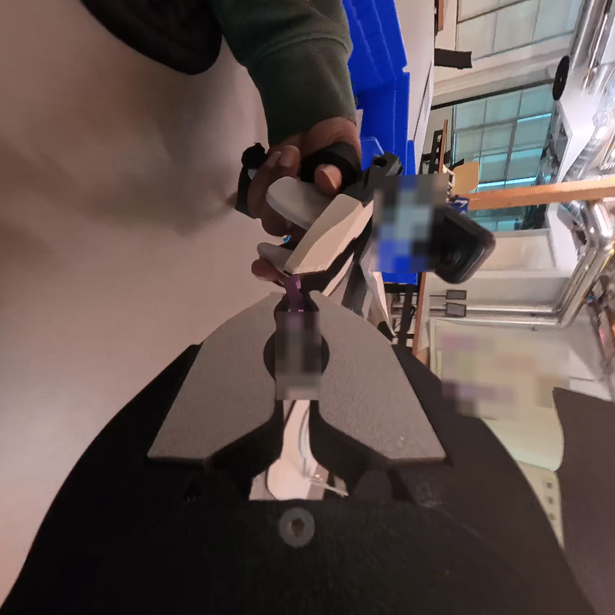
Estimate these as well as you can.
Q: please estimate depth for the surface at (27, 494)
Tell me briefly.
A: Its depth is about 0.15 meters.
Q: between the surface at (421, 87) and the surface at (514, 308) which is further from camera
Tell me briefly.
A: The surface at (514, 308) is the more distant one.
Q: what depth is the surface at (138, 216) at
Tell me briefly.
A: Roughly 0.20 meters from the viewpoint.
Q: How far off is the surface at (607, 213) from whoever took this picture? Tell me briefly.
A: Its depth is about 4.10 meters.
